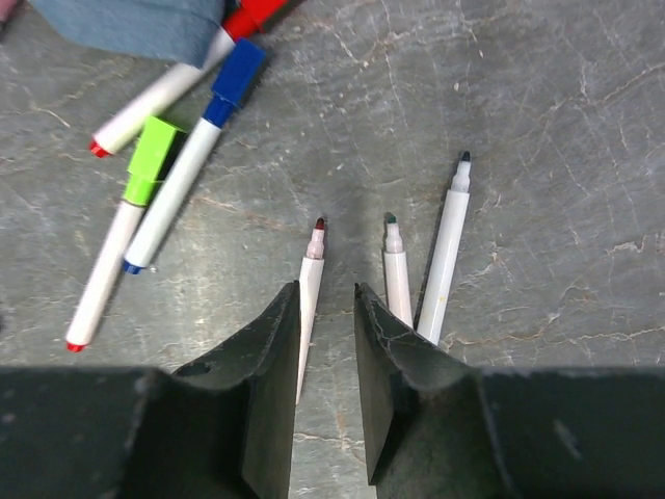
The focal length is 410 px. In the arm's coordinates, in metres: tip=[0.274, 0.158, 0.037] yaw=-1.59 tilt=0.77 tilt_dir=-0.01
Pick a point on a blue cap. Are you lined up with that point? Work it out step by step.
Blue cap: pixel (237, 71)
Going straight down, the gripper lands at: (328, 281)
Gap right in the image ≈ -0.034 m
Gap up in the image ≈ 0.083 m
Image right, in the arm's axes = (cos(yaw), sin(yaw)) = (cos(-1.59), sin(-1.59)) = (-0.019, -1.000)
Image up, in the arm's axes = (-sin(yaw), cos(yaw)) = (1.000, -0.019)
Move = gap right · image right + gap up · image up = -0.034 · (-0.019, -1.000) + 0.083 · (1.000, -0.019) = (0.084, 0.032) m
New position = tip + move = (0.274, 0.158) + (0.084, 0.032) = (0.358, 0.190) m
Distance to move = √(0.084² + 0.032²) = 0.090 m
Lined up (within 0.02 m)? 0.090 ≥ 0.02, so no
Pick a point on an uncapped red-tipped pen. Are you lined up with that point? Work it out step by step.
Uncapped red-tipped pen: pixel (310, 276)
Going straight down, the gripper lands at: (328, 281)
Gap right in the image ≈ -0.008 m
Gap up in the image ≈ 0.003 m
Image right, in the arm's axes = (cos(yaw), sin(yaw)) = (cos(-1.59), sin(-1.59)) = (-0.019, -1.000)
Image up, in the arm's axes = (-sin(yaw), cos(yaw)) = (1.000, -0.019)
Move = gap right · image right + gap up · image up = -0.008 · (-0.019, -1.000) + 0.003 · (1.000, -0.019) = (0.003, 0.008) m
New position = tip + move = (0.274, 0.158) + (0.003, 0.008) = (0.277, 0.166) m
Distance to move = √(0.003² + 0.008²) = 0.009 m
Lined up (within 0.02 m)? 0.009 < 0.02, so yes
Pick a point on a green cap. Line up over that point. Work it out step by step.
Green cap: pixel (152, 155)
Going straight down, the gripper lands at: (328, 281)
Gap right in the image ≈ -0.068 m
Gap up in the image ≈ 0.053 m
Image right, in the arm's axes = (cos(yaw), sin(yaw)) = (cos(-1.59), sin(-1.59)) = (-0.019, -1.000)
Image up, in the arm's axes = (-sin(yaw), cos(yaw)) = (1.000, -0.019)
Move = gap right · image right + gap up · image up = -0.068 · (-0.019, -1.000) + 0.053 · (1.000, -0.019) = (0.054, 0.067) m
New position = tip + move = (0.274, 0.158) + (0.054, 0.067) = (0.328, 0.225) m
Distance to move = √(0.054² + 0.067²) = 0.086 m
Lined up already (within 0.02 m)? 0.086 ≥ 0.02, so no
